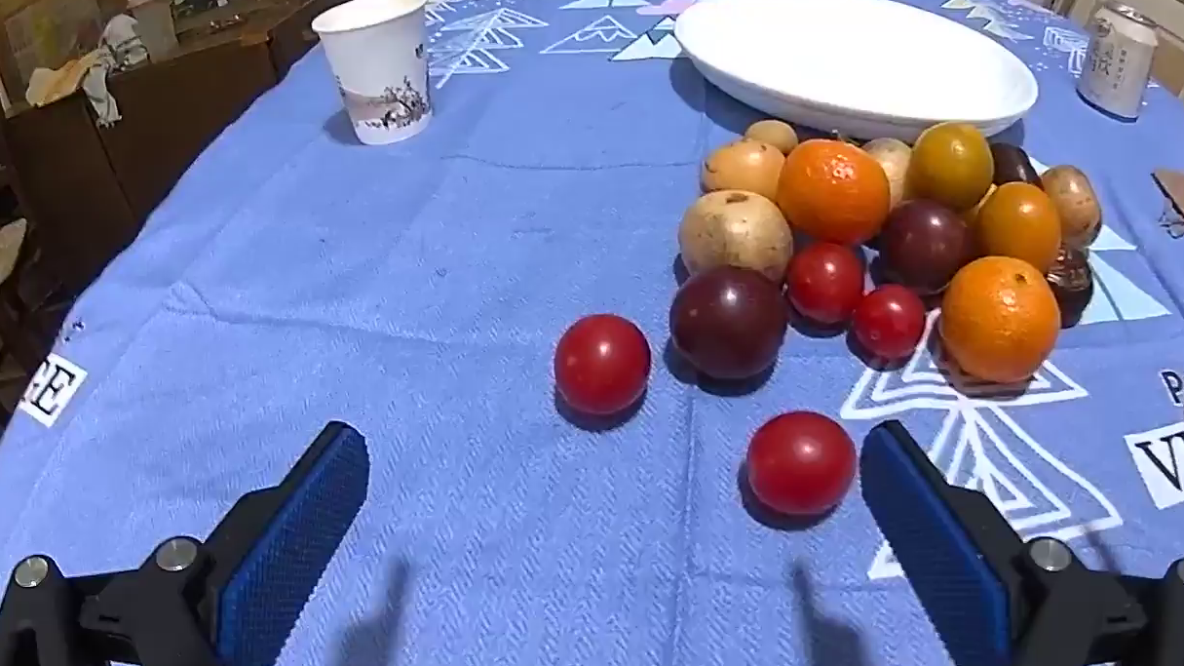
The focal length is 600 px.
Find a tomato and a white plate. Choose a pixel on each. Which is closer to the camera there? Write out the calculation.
Tomato: at (602, 356), depth ≈ 18.1 cm
White plate: at (857, 65), depth ≈ 40.0 cm
Compare the depths: 18.1 < 40.0
Closer: tomato
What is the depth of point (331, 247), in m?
0.27
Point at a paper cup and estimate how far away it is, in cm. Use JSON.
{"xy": [375, 39], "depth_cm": 30.8}
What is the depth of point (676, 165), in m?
0.31
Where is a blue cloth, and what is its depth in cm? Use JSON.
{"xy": [553, 650], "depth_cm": 13.1}
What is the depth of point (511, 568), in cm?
15.1
